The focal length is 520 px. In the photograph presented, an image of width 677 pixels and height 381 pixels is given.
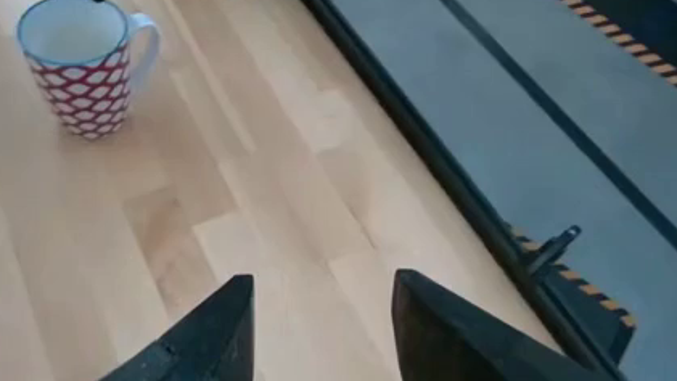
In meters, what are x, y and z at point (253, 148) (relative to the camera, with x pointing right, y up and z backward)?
(-0.083, 0.040, -0.502)

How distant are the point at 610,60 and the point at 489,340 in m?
2.352

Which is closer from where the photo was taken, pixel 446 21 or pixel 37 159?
pixel 37 159

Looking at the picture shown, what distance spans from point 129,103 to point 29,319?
0.742 ft

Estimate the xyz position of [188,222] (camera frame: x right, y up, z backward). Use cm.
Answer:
(-12.9, -2.8, -44.1)

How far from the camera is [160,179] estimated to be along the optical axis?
45.7 cm

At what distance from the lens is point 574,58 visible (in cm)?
210.7

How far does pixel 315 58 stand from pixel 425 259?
0.839 feet

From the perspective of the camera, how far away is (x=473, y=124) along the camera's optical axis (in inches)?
70.62

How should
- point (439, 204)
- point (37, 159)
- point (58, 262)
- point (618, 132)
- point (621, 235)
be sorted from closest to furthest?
point (58, 262) < point (37, 159) < point (439, 204) < point (621, 235) < point (618, 132)

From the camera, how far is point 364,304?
440 millimetres

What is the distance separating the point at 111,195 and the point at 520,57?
6.168 feet

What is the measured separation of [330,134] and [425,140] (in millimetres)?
94

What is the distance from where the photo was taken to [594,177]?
1777 millimetres

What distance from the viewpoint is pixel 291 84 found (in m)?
0.559

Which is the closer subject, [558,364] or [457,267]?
[558,364]

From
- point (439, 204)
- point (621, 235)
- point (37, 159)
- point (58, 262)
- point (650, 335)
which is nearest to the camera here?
point (58, 262)

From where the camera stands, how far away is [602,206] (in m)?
1.718

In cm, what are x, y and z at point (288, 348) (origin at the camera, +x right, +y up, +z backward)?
(-3.9, -12.3, -40.3)

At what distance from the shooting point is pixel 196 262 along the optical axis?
1.387 ft

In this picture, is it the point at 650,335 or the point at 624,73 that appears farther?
the point at 624,73

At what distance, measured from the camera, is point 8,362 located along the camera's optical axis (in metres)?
0.343

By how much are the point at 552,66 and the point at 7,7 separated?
1.908m
